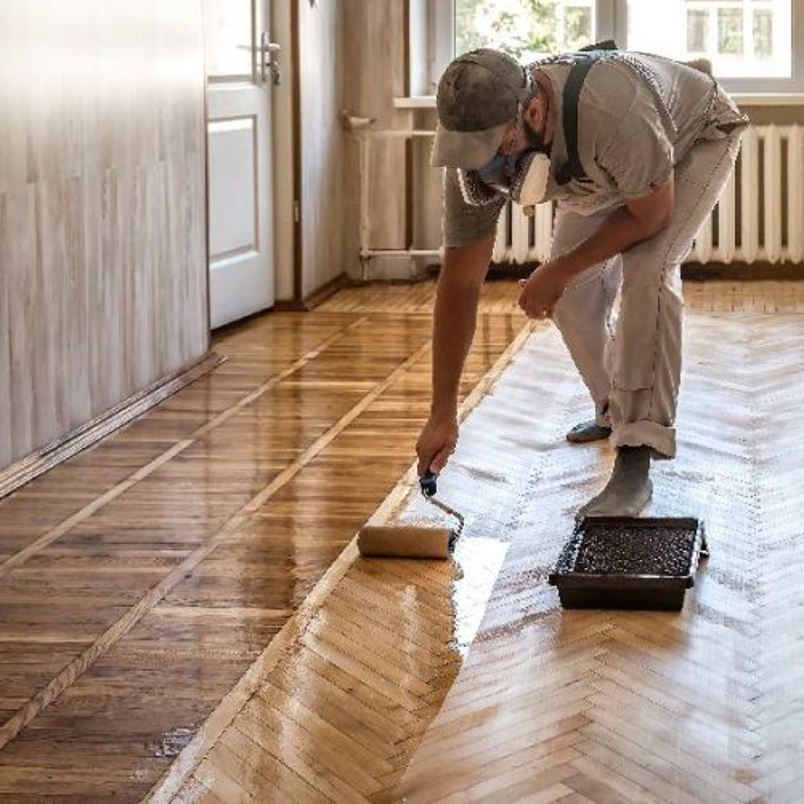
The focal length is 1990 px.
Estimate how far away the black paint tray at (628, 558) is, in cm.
338.1
